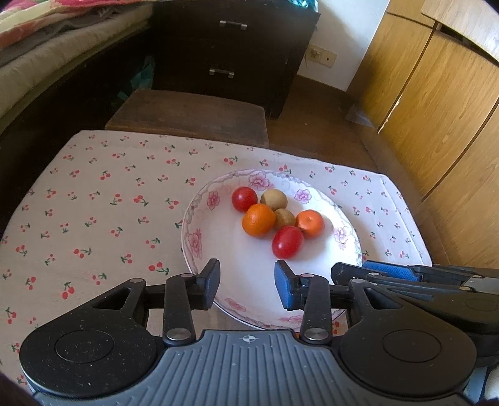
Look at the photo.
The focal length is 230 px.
The oval red tomato seen at (288, 242) is roughly 0.036m across.
The segment joining the oval red tomato seen at (288, 242) and the small tomato seen at (244, 198) has a length of 0.065m.
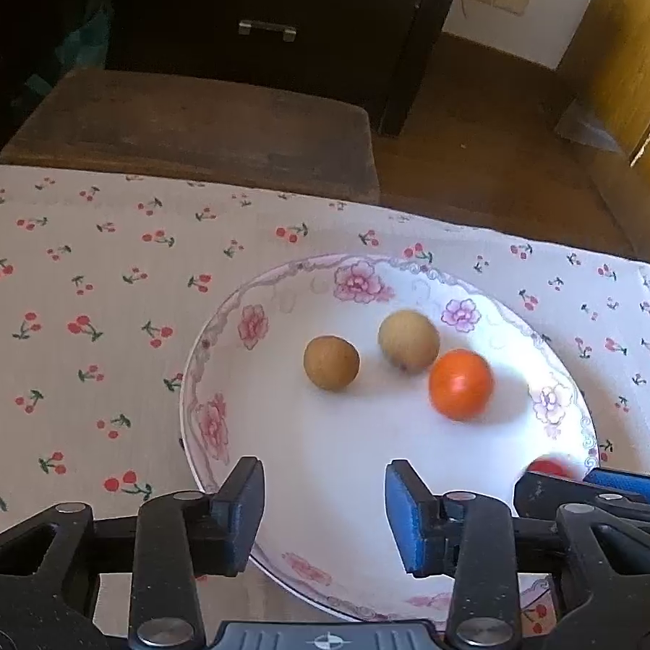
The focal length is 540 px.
The small round orange mandarin is roughly 0.032m across.
The segment joining the small round orange mandarin seen at (460, 384) and the dark wooden stool seen at (199, 129) has a length of 0.274m.
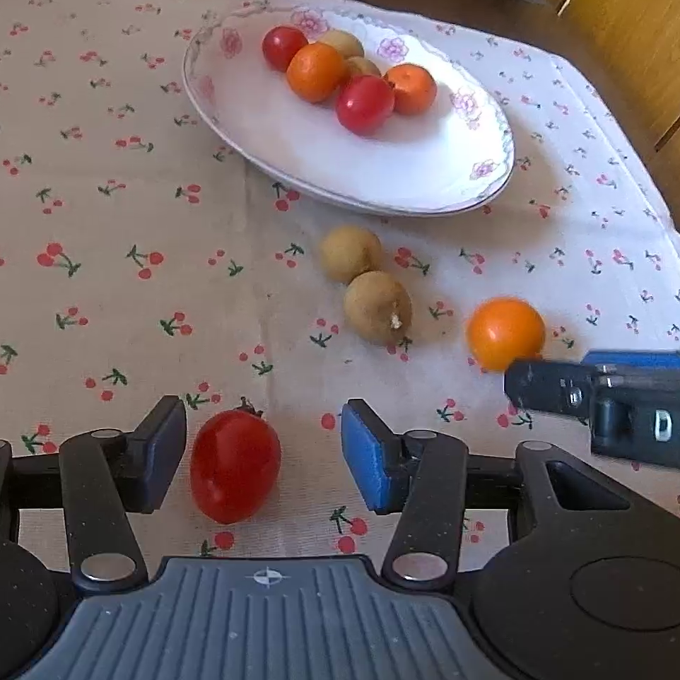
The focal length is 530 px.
The red tomato is roughly 0.028m across.
The segment joining the red tomato seen at (235, 465) and the white flowered plate seen at (382, 165) has a length of 0.185m.
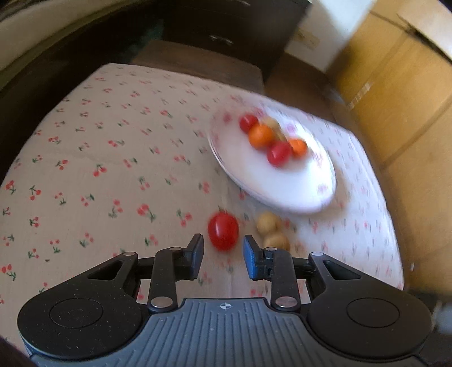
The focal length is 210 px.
The loose red tomato is roughly 0.029m across.
